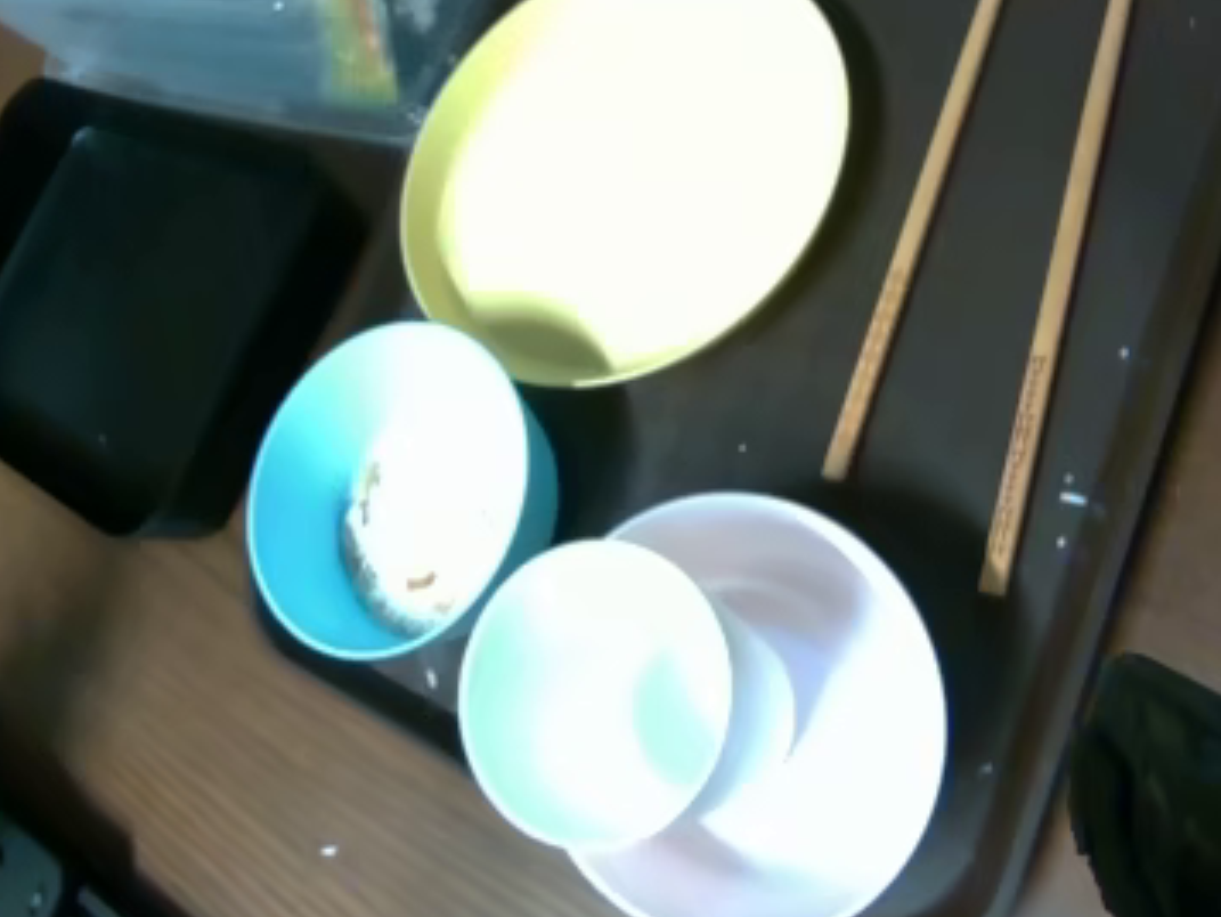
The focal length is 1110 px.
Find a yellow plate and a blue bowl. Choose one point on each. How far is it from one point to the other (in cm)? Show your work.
Yellow plate: at (627, 165), depth ≈ 42.9 cm
Blue bowl: at (412, 371), depth ≈ 41.8 cm
Difference in the image plane ≈ 11.4 cm
Depth difference = 42.9 - 41.8 = 1.1 cm
Total distance = √(difference in the image plane² + depth difference²) = √(11.4² + 1.1²) = 11.5 cm
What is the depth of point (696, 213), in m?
0.406
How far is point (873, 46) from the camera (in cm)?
39.5
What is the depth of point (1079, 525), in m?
0.311
